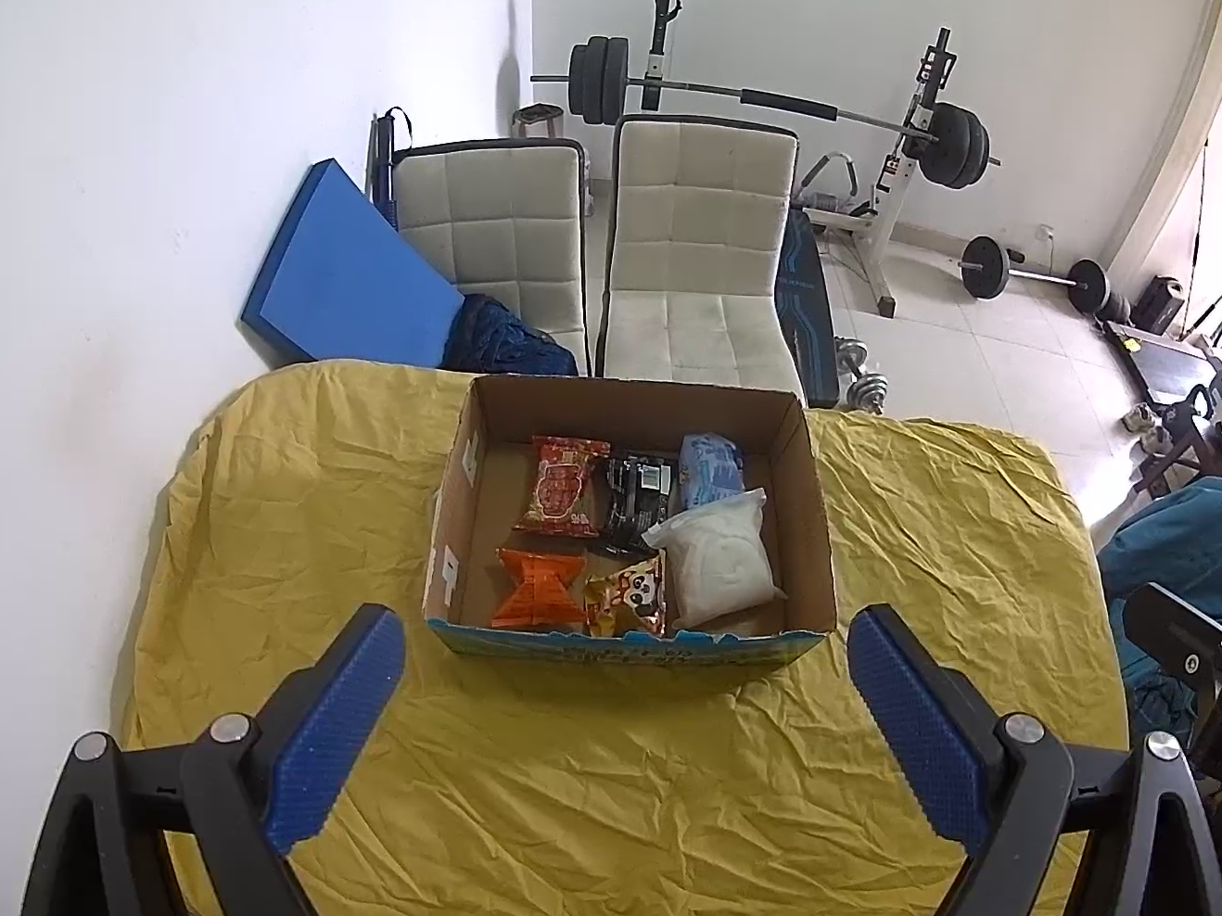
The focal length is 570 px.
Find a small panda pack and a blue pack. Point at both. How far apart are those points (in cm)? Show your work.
Small panda pack: at (631, 602), depth: about 46.9 cm
Blue pack: at (709, 465), depth: about 56.6 cm
Difference in the image plane: about 13.7 cm
Depth difference = 56.6 - 46.9 = 9.7 cm
Straight-line distance = sqrt(difference in the image plane^2 + depth difference^2) = sqrt(13.7^2 + 9.7^2) = 16.8 cm
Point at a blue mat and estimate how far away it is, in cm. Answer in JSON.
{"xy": [340, 298], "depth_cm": 74.5}
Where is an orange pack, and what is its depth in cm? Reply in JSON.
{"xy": [539, 589], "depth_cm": 46.8}
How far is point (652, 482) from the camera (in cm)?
58.1
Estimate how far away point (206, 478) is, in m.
0.520
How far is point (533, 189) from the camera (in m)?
0.955
